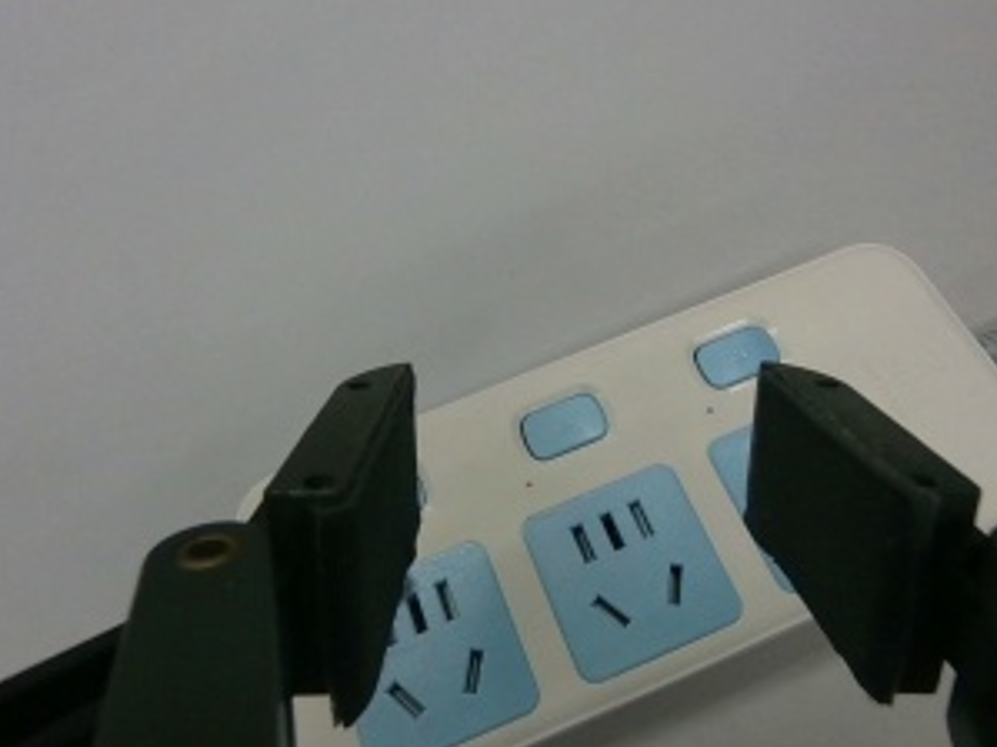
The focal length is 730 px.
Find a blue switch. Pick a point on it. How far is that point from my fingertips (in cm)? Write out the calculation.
Where the fingertips would meet: pixel (588, 415), depth ≈ 11.4 cm
Blue switch: pixel (565, 425), depth ≈ 15.9 cm
Forward = object depth - fingertip depth = 15.9 - 11.4 = 4.5 cm
Right of the fingertips ≈ -0.1 cm
Down from the fingertips ≈ 0.5 cm
Straight-line distance = √(forward² + right² + down²) = √(4.5² + (-0.1)² + 0.5²) = 4.5 cm
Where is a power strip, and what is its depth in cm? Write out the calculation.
Pixel: (591, 575)
Opposite edges: (572, 359), (705, 661)
Size in pixels = √((705 - 572)² + (661 - 359)²) = 330 px
True size ≈ 6.9 cm
Depth = focal length × true size / size in pixels = 730 × 6.9 / 330 = 15.3 cm
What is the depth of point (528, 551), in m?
0.15
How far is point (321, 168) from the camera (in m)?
0.24
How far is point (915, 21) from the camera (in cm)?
25.0
